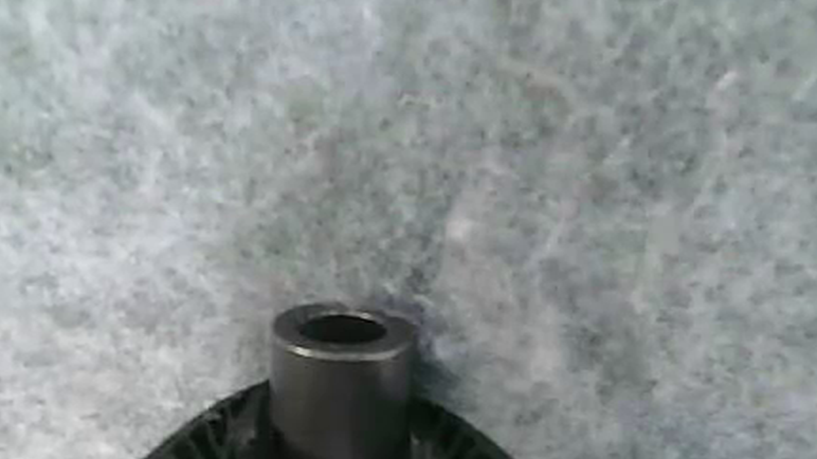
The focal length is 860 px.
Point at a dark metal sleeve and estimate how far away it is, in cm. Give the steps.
Position in the image: (340, 363)
Opposite edges: (276, 442), (405, 449)
Size in pixels = √((405 - 276)² + (449 - 442)²) = 129 px
Actual size ≈ 1.7 cm
Distance = focal length · actual size / size in pixels = 860 · 1.7 / 129 = 11.3 cm
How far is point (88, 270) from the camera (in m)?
0.122
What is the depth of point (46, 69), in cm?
11.3
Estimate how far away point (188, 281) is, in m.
0.121
